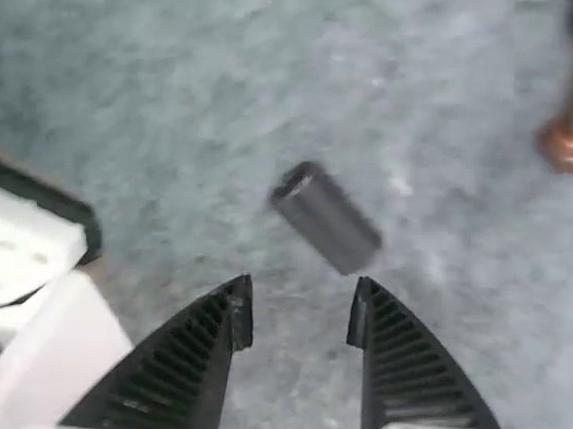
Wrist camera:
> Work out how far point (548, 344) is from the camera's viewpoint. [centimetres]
18.0 centimetres
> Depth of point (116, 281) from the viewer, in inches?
6.4 inches
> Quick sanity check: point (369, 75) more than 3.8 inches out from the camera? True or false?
true
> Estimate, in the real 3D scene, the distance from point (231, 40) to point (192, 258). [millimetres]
72 millimetres
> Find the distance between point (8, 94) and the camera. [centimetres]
13.7 centimetres
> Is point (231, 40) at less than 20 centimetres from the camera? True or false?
true
